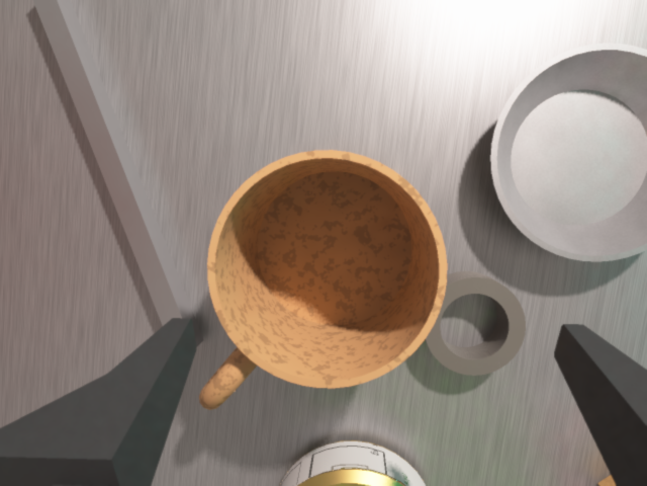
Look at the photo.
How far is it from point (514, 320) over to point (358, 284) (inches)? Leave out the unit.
3
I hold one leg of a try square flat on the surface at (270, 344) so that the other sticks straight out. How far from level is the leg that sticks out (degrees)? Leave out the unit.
0
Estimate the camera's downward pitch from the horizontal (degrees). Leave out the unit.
83
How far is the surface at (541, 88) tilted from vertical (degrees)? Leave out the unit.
32
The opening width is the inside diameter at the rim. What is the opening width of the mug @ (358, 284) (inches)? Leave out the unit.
3
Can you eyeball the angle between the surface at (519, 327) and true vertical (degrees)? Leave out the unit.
90
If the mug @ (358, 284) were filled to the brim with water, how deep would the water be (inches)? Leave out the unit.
3
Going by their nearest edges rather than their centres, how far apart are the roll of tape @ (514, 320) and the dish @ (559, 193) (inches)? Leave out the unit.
1
